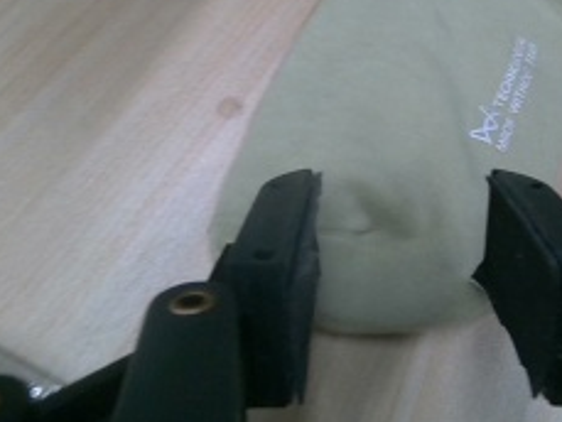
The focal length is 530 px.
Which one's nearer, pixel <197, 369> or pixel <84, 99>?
pixel <197, 369>
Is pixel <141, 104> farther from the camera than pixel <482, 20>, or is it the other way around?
pixel <482, 20>
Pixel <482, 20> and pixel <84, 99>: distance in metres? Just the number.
0.111
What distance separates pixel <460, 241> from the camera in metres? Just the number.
0.121
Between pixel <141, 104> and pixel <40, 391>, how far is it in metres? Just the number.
0.064
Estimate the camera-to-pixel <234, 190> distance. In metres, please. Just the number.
0.122
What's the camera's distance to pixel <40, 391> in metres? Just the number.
0.102
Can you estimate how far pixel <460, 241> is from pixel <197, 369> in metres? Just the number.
0.080
